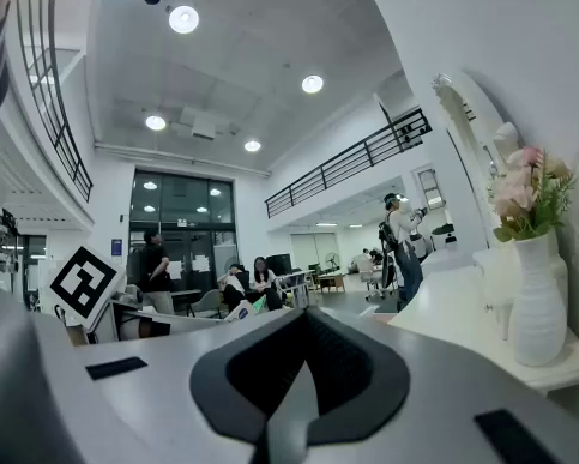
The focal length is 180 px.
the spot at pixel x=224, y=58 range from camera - 293 centimeters.
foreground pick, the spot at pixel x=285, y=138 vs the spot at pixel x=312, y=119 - The spot at pixel x=312, y=119.
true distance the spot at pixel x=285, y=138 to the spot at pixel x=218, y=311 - 536 centimeters.
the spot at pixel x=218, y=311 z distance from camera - 266 centimeters.
